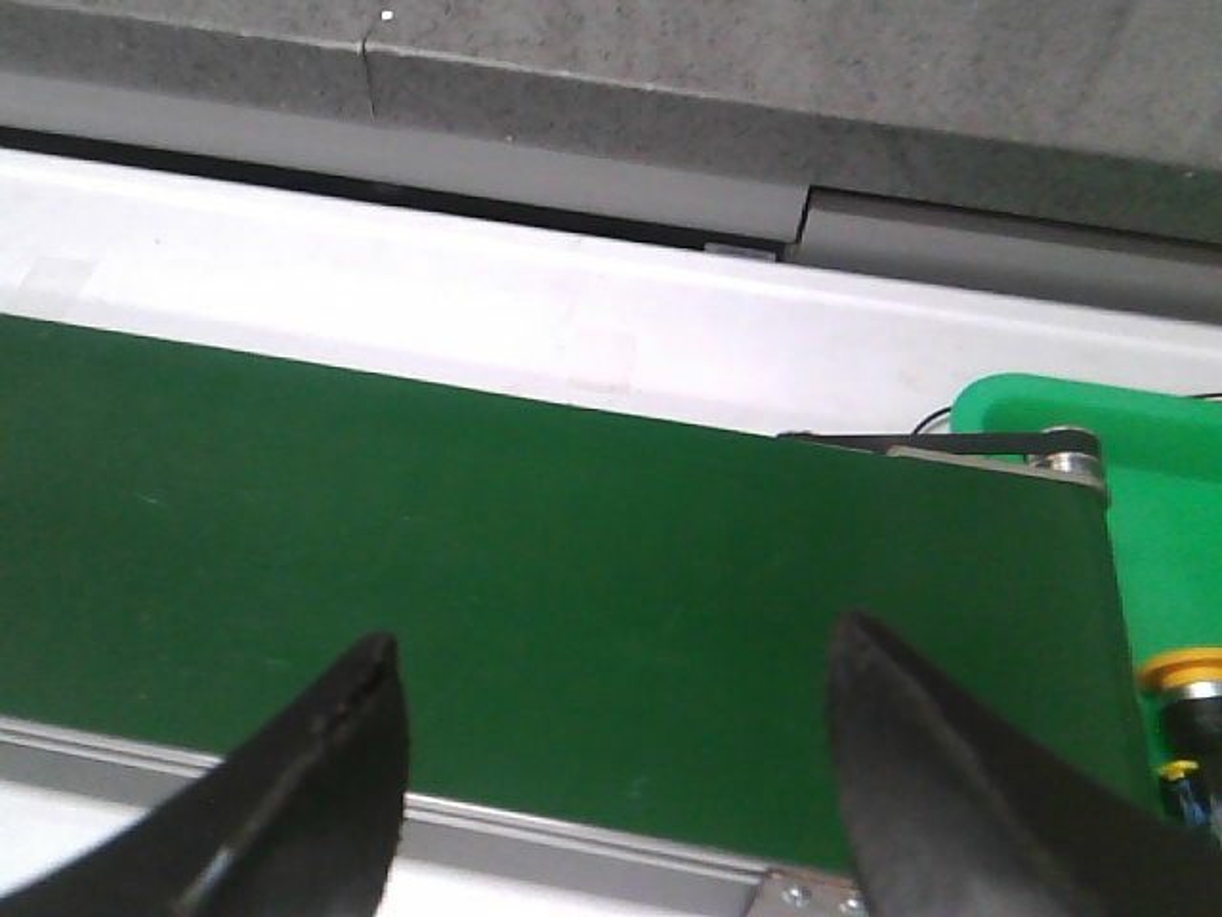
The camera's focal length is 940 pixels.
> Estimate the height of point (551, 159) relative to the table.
4.1 centimeters
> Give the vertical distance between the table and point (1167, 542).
0.0 centimeters
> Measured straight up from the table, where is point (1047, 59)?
9.4 centimeters
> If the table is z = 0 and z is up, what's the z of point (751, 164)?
6.3 centimeters
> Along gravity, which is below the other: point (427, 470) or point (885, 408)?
Point (885, 408)
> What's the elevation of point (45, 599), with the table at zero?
6.9 centimeters
